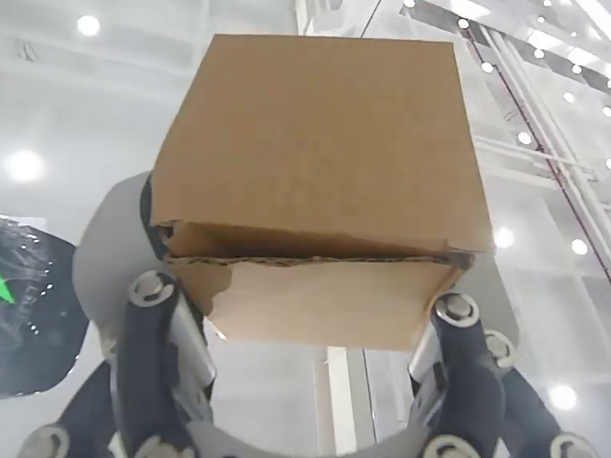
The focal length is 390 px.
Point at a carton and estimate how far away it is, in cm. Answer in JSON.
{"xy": [320, 181], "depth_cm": 9.0}
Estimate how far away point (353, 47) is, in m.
0.121
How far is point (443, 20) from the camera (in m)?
8.009
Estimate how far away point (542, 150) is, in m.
7.025
